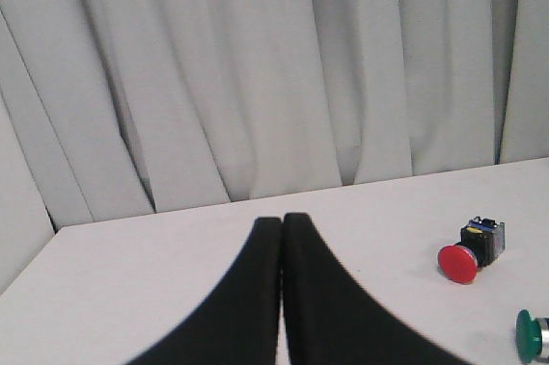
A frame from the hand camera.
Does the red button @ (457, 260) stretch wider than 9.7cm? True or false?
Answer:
False.
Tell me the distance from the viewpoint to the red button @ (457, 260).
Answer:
Roughly 19in.
